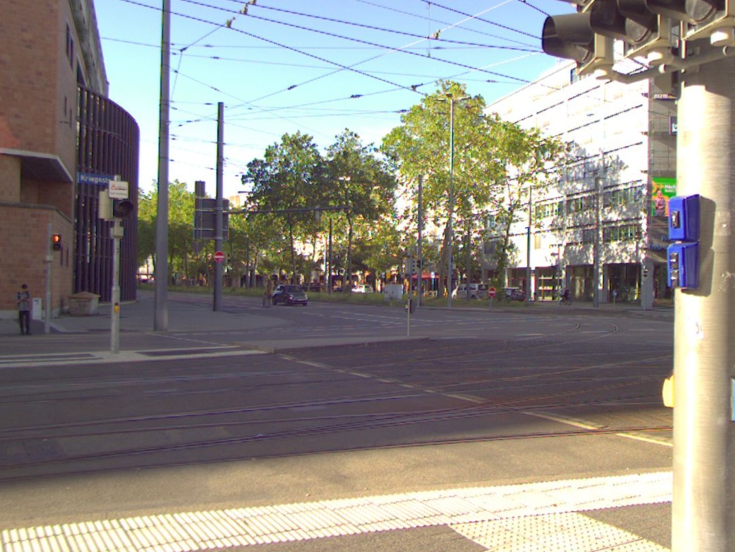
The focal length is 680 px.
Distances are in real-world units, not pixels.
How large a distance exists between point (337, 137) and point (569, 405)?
49.1 m

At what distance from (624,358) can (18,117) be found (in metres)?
24.7

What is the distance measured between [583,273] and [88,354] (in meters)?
66.1

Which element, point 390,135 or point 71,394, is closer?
point 71,394

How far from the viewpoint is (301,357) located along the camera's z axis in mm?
13268

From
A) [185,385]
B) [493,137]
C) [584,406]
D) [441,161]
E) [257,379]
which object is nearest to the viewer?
[584,406]

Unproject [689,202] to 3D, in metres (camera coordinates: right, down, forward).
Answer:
(1.41, -0.31, 3.01)

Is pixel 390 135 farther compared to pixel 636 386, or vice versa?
pixel 390 135

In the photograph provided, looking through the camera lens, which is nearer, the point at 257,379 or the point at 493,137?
the point at 257,379

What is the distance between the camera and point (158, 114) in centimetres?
2413

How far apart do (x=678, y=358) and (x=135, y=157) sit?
48.0 meters

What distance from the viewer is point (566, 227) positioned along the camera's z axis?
71313 millimetres

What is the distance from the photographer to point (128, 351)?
13414 mm

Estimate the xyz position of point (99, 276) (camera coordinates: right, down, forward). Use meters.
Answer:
(-15.57, 0.03, 39.12)

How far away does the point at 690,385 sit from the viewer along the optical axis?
3024 mm

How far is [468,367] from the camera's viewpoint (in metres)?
12.0

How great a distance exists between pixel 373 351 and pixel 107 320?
1518 cm

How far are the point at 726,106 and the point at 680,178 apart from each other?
1.13 feet

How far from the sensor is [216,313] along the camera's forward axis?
3223cm

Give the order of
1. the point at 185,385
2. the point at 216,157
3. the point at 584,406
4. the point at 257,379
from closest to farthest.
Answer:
the point at 584,406, the point at 185,385, the point at 257,379, the point at 216,157

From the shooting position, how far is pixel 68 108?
111 ft

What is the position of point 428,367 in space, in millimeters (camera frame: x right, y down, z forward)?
(1077, 1542, 11991)

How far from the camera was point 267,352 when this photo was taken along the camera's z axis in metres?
13.8
